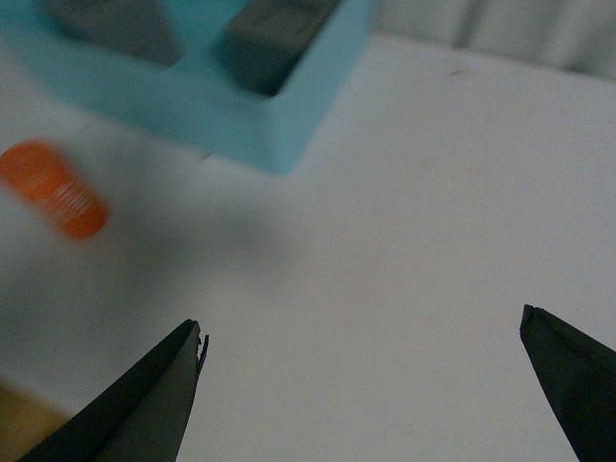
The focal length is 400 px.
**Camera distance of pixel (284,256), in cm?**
35.4 cm, roughly.

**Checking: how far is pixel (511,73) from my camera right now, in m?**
About 0.459 m from the camera.

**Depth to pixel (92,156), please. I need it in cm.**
About 42.2 cm from the camera.

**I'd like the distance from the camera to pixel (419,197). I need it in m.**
Pixel (419,197) sits about 0.382 m away.

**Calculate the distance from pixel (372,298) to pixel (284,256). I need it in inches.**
Roughly 3.3 in in a straight line.

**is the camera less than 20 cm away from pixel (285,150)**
No.

